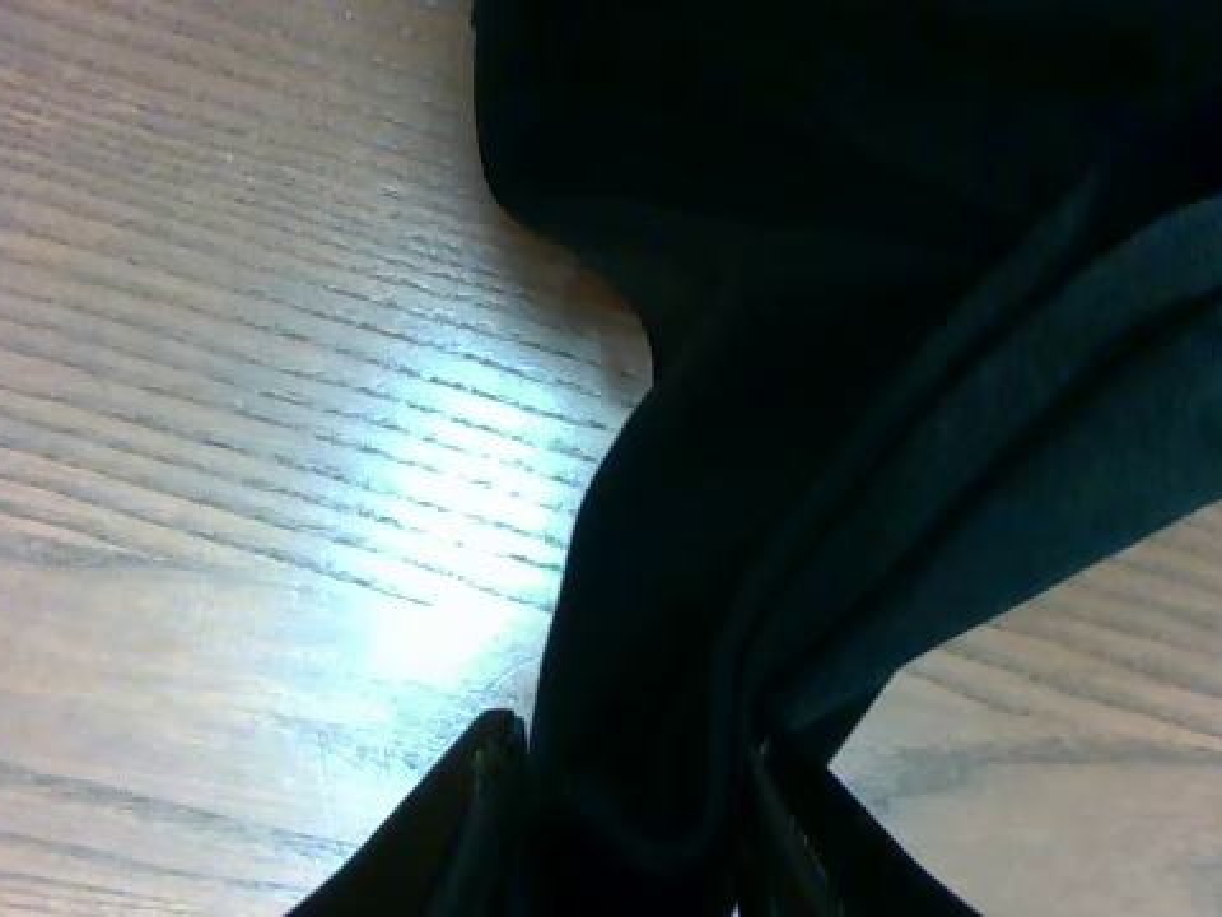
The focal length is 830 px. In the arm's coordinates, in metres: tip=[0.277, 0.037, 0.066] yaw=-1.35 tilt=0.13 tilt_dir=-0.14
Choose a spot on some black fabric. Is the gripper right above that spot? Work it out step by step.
Black fabric: pixel (1009, 240)
Spot straight below the gripper: (606, 506)
Error right in the picture ≈ 0.073 m
Error up in the picture ≈ 0.052 m
Picture right, in the arm's axes = (cos(yaw), sin(yaw)) = (cos(-1.35), sin(-1.35)) = (0.219, -0.976)
Picture up, in the arm's axes = (-sin(yaw), cos(yaw)) = (0.976, 0.219)
Move = error right * picture right + error up * picture up = 0.073 * (0.219, -0.976) + 0.052 * (0.976, 0.219) = (0.067, -0.060) m
Goal = tip + move = (0.277, 0.037) + (0.067, -0.060) = (0.344, -0.023) m
Length of the move = sqrt(0.067^2 + (-0.060)^2) = 0.090 m
Lined up (within 0.02 m)? 0.090 >= 0.02, so no
